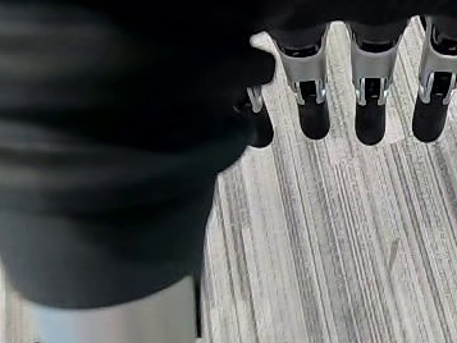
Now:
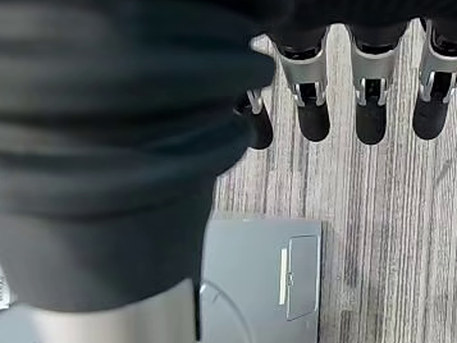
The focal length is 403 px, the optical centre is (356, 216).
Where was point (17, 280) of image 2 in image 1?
on the gripper
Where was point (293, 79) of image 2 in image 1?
on the gripper
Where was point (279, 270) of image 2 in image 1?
out of view
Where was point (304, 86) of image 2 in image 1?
on the gripper
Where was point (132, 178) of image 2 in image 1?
on the gripper
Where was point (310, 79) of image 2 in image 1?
on the gripper
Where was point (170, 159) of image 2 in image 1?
on the gripper
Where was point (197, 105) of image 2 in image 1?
on the gripper
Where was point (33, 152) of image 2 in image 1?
on the gripper
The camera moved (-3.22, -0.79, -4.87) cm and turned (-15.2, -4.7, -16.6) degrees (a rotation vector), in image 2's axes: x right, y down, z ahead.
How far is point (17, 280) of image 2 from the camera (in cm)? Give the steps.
Same point in image 1: it moves with the camera, so can't triangulate
Depth by eye ≈ 5.2 cm
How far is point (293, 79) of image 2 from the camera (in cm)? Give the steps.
Same point in image 1: it moves with the camera, so can't triangulate
Depth by eye ≈ 15.2 cm
